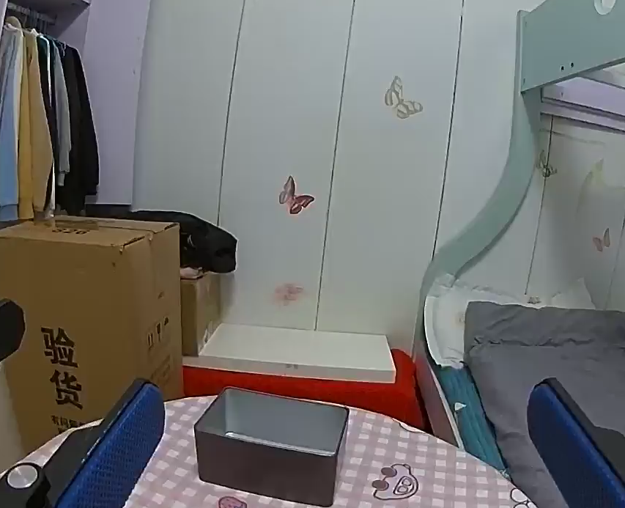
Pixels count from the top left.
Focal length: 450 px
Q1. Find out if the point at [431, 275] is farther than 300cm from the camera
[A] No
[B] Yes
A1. [A] No

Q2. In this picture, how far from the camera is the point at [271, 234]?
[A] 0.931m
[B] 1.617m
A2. [B] 1.617m

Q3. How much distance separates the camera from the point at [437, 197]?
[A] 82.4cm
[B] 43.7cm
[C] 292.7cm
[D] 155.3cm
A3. [D] 155.3cm

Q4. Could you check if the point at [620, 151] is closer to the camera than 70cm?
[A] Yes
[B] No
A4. [B] No

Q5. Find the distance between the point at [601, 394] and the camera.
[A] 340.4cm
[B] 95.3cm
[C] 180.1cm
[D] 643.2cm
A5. [B] 95.3cm

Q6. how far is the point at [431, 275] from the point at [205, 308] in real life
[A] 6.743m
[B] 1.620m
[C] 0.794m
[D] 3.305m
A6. [C] 0.794m

